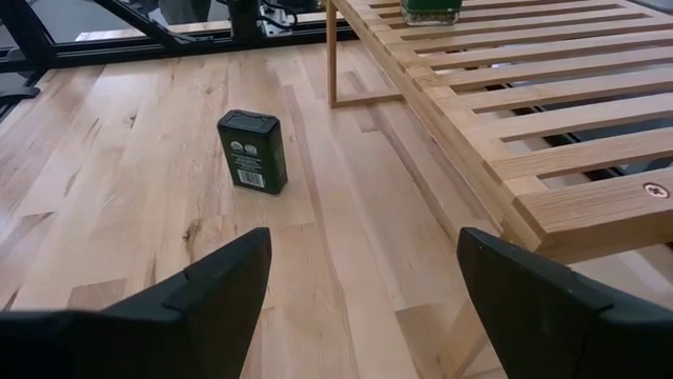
What's the horizontal offset of the black lid from the tool tip in this view (cm)? Answer in a sentence.
Answer:
Measured left/right from the fingertips, the black lid sits 10.3 cm left.
